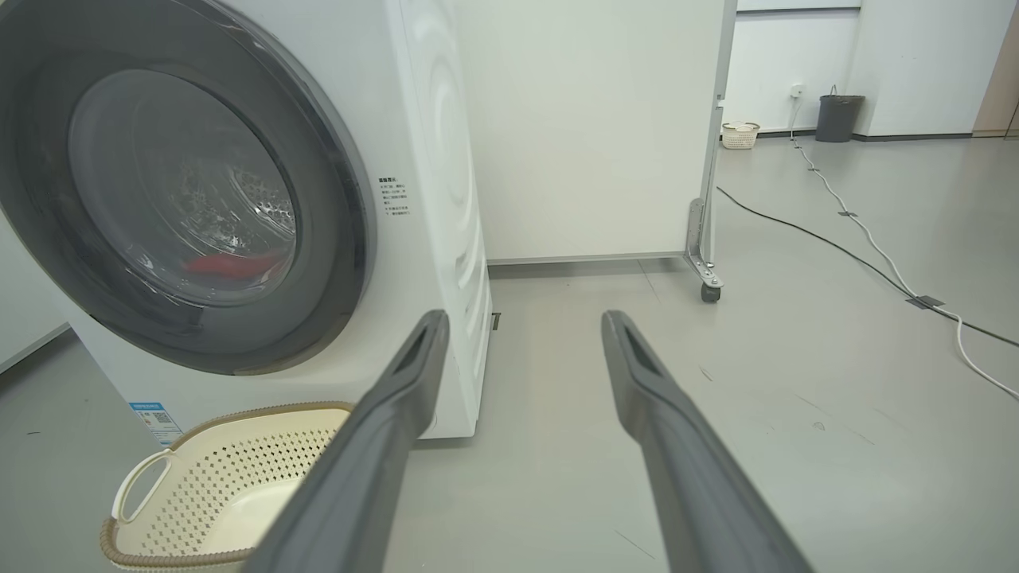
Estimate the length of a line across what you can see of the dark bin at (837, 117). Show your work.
Physical size ≈ 27.1 cm
Endpoints: (818, 115), (857, 120)
Size in pixels = √((857 − 818)² + (120 − 115)²) = 39 px
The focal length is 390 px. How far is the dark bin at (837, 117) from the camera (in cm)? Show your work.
Depth = focal length × physical size / size in pixels = 390 × 27.1 / 39 = 271.0 cm
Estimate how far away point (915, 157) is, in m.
2.205
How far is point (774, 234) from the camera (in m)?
1.431
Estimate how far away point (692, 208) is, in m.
1.096
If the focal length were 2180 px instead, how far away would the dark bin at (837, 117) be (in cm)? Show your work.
Depth = focal length × physical size / size in pixels = 2180 × 27.1 / 39 = 1514.8 cm
